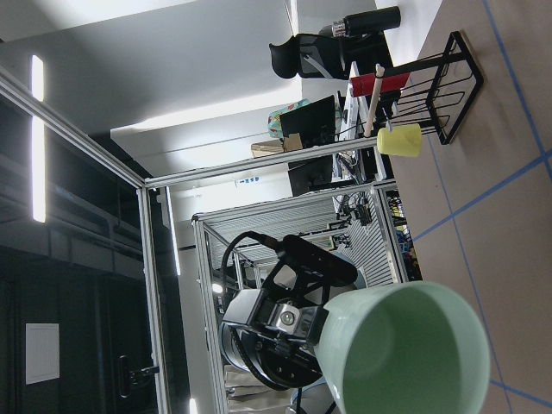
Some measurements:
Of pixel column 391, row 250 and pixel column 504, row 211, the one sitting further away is pixel column 391, row 250.
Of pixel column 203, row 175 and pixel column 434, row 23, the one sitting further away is pixel column 203, row 175.
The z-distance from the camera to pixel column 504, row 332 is 83.1 cm.
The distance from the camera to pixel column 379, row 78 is 75.9 cm.
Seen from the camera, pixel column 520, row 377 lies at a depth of 80.2 cm.
